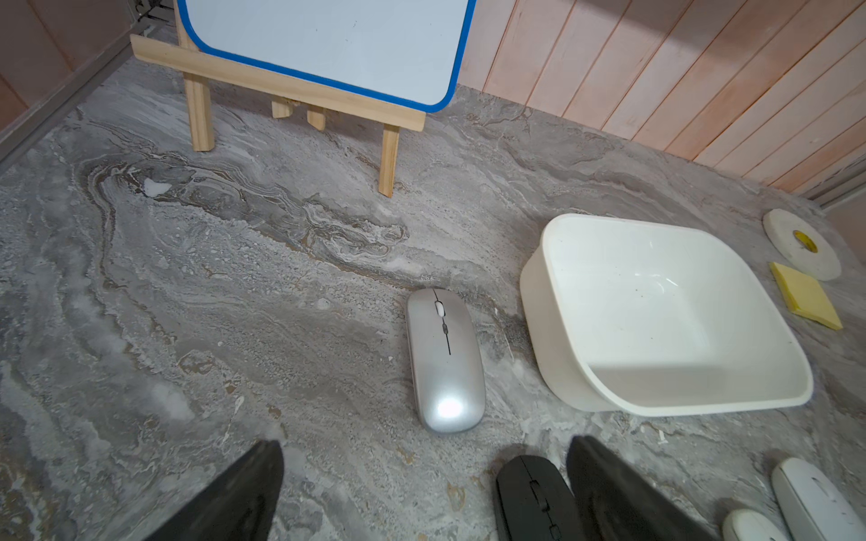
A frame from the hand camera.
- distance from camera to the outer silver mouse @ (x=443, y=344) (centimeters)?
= 23.3
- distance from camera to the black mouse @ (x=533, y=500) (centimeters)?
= 20.0
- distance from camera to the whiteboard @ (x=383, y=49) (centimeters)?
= 23.8
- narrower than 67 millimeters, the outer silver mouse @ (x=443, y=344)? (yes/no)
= yes
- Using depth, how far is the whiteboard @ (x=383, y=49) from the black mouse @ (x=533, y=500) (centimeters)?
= 32.4
